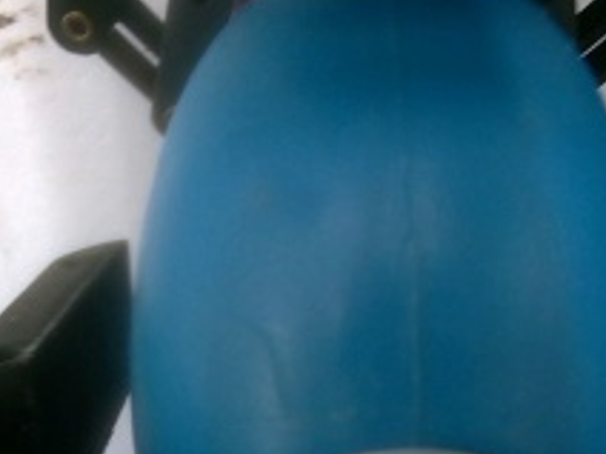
How much more depth does the spot at (12, 21) have than the spot at (381, 192)? Report lengths in meters. Format: JSON
Answer: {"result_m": 0.183}
From where this photo was taken, how far away is the spot at (507, 49)? Report lengths in meters. Format: JSON
Answer: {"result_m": 0.071}
Distance of the spot at (355, 64) from the lens? Report lengths in meters. Format: JSON
Answer: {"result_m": 0.069}
Find the distance between the spot at (295, 381) and the camera. Report lengths in meters. Format: JSON
Answer: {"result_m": 0.061}
How far is the spot at (498, 281) from where the picture was taken? Report lengths in meters. Format: JSON
Answer: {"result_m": 0.063}
How far is the spot at (455, 395) from me, looking through this camera? Report lengths in meters. Format: JSON
Answer: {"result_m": 0.062}
